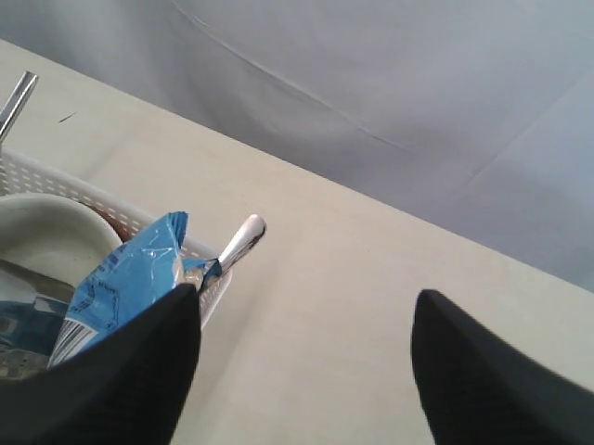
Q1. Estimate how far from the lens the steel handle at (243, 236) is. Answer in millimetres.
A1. 316 millimetres

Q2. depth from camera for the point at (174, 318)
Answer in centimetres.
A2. 9.8 centimetres

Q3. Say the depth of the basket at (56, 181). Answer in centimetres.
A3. 33.2 centimetres

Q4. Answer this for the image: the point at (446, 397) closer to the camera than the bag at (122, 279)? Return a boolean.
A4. true

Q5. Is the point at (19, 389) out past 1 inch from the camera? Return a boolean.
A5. true

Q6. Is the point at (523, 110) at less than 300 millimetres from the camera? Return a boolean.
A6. false

